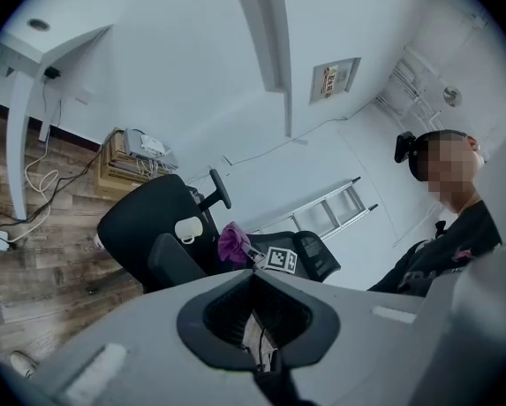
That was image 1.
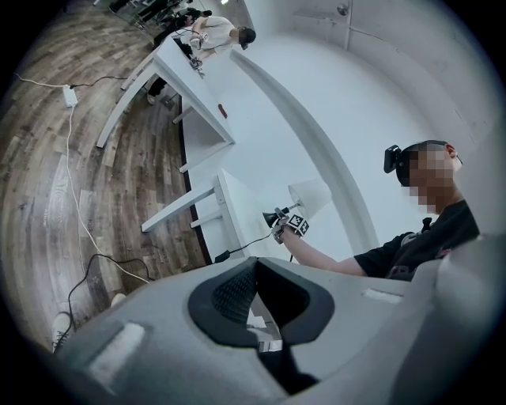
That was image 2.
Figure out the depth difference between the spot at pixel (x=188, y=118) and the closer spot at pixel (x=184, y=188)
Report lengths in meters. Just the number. 0.24
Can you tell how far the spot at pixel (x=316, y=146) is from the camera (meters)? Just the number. 0.95
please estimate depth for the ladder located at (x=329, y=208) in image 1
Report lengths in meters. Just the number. 1.26
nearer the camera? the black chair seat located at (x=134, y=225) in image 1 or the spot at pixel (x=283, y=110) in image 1 black chair seat located at (x=134, y=225) in image 1
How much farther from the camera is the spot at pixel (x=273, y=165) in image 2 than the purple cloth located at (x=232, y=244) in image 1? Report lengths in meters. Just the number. 0.54
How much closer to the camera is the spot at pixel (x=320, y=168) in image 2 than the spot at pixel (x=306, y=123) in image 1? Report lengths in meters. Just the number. 0.41
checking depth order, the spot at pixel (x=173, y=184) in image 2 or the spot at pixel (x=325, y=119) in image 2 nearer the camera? spot at pixel (x=325, y=119) in image 2
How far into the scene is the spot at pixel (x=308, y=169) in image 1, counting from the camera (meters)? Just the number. 1.46
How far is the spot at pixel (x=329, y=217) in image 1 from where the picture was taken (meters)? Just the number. 1.32
